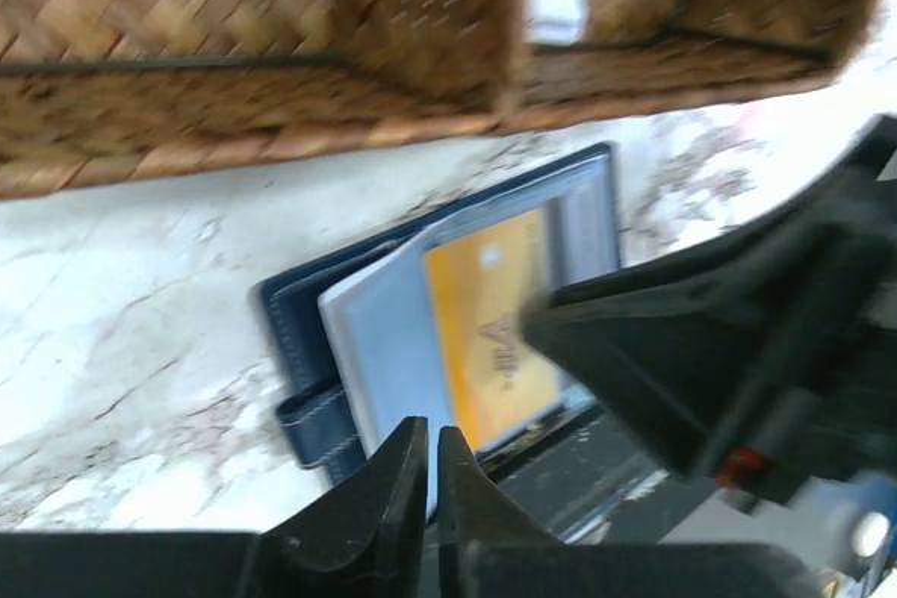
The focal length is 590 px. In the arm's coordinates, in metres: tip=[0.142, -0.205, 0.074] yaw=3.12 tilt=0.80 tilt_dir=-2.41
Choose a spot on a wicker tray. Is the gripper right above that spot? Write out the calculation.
Wicker tray: pixel (94, 88)
Going straight down, the gripper lands at: (333, 376)
Offset right in the picture ≈ -0.054 m
Offset up in the picture ≈ 0.081 m
Picture right, in the arm's axes = (cos(yaw), sin(yaw)) = (cos(3.12), sin(3.12)) = (-1.000, 0.022)
Picture up, in the arm's axes = (-sin(yaw), cos(yaw)) = (-0.022, -1.000)
Move = offset right × picture right + offset up × picture up = -0.054 × (-1.000, 0.022) + 0.081 × (-0.022, -1.000) = (0.052, -0.082) m
Target = tip + move = (0.142, -0.205) + (0.052, -0.082) = (0.194, -0.287) m
Length of the move = √(0.052² + (-0.082)²) = 0.097 m
Lined up (within 0.02 m)? 0.097 ≥ 0.02, so no
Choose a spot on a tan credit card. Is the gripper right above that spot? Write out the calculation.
Tan credit card: pixel (484, 274)
Going straight down, the gripper lands at: (333, 376)
Offset right in the picture ≈ 0.060 m
Offset up in the picture ≈ 0.024 m
Picture right, in the arm's axes = (cos(yaw), sin(yaw)) = (cos(3.12), sin(3.12)) = (-1.000, 0.022)
Picture up, in the arm's axes = (-sin(yaw), cos(yaw)) = (-0.022, -1.000)
Move = offset right × picture right + offset up × picture up = 0.060 × (-1.000, 0.022) + 0.024 × (-0.022, -1.000) = (-0.061, -0.023) m
Target = tip + move = (0.142, -0.205) + (-0.061, -0.023) = (0.081, -0.228) m
Length of the move = √((-0.061)² + (-0.023)²) = 0.065 m
Lined up (within 0.02 m)? 0.065 ≥ 0.02, so no
